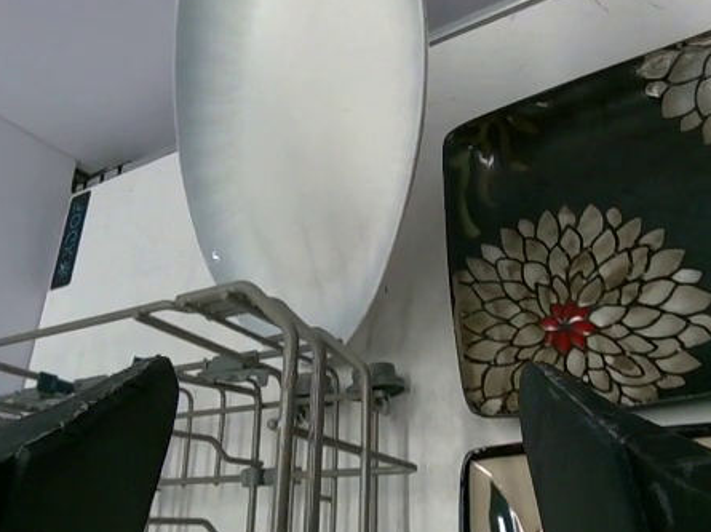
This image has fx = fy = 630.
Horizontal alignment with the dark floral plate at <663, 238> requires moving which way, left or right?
Right.
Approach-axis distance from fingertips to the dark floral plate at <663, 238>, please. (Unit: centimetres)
15.1 cm.
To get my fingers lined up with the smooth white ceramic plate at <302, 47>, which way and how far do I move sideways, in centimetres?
3.0 cm to the left.
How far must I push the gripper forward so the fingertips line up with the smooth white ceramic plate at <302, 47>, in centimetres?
23.1 cm.
